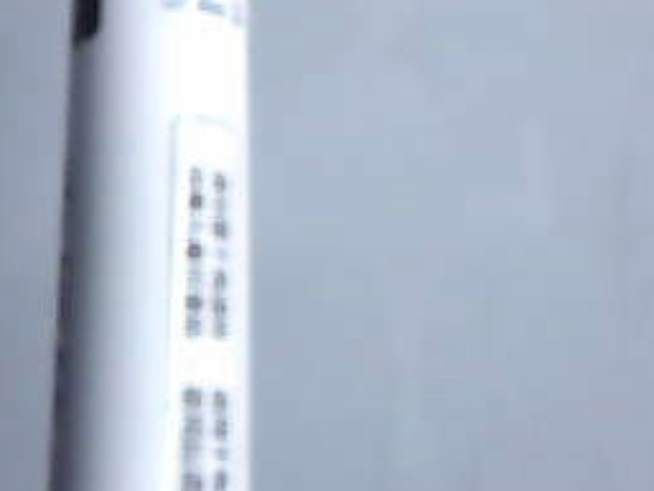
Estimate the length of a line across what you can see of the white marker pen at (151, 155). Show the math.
True span ≈ 1.3 cm
Edge pixels: (69, 155), (245, 155)
Span in pixels = 245 - 69 = 176 px
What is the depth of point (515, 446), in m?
0.399
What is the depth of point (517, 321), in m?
0.375
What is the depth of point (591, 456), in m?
0.398
